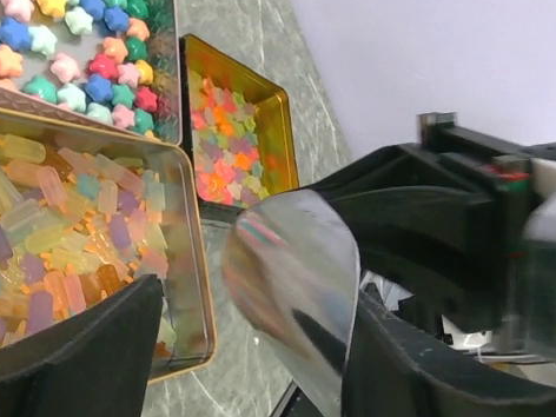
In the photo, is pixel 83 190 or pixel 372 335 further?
pixel 83 190

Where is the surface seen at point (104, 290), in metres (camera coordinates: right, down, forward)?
(-0.133, 0.063, 0.346)

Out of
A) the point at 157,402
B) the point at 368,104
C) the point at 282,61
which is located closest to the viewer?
the point at 157,402

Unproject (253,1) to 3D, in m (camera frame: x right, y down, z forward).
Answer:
(-0.035, -0.294, 0.668)

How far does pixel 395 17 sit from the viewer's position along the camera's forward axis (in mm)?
746

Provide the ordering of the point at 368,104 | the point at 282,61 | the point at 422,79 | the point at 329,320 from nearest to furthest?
1. the point at 329,320
2. the point at 282,61
3. the point at 422,79
4. the point at 368,104

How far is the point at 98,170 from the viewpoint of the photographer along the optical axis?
357 millimetres

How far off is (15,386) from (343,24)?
2.653 feet

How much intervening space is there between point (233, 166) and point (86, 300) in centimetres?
23.7

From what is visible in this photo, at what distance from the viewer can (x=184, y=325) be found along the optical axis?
0.393 metres

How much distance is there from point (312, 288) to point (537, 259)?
0.059 metres

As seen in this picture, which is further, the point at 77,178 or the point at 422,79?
the point at 422,79

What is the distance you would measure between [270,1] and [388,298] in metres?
0.506

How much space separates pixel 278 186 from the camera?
552 millimetres

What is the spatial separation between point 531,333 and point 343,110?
2.452 ft

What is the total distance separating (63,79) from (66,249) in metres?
0.137

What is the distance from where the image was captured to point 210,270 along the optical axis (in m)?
0.463

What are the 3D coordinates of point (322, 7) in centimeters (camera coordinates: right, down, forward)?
(7.3, -33.5, 78.8)

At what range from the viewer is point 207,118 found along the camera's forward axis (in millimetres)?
500

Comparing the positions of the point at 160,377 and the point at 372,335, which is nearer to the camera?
the point at 372,335

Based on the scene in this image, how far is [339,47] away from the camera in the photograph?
0.803m

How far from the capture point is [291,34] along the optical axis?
2.424 feet

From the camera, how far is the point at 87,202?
34.8 cm
